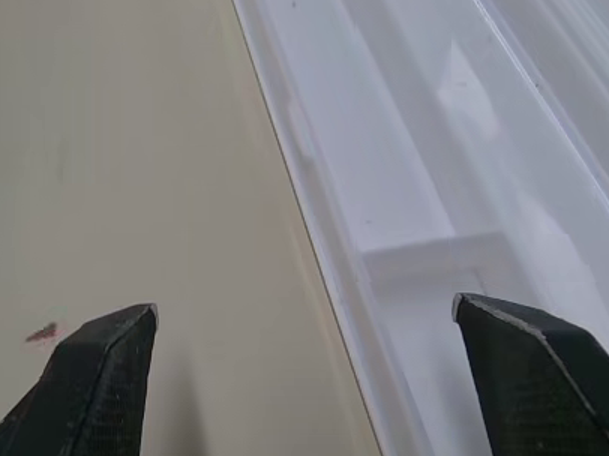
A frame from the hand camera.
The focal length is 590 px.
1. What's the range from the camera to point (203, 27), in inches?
Approximately 7.6 inches.
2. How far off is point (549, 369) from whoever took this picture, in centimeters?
Looks like 7.4 centimeters.
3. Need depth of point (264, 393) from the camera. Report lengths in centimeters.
Point (264, 393) sits about 12.6 centimeters away.
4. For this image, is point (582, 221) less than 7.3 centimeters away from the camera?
No.
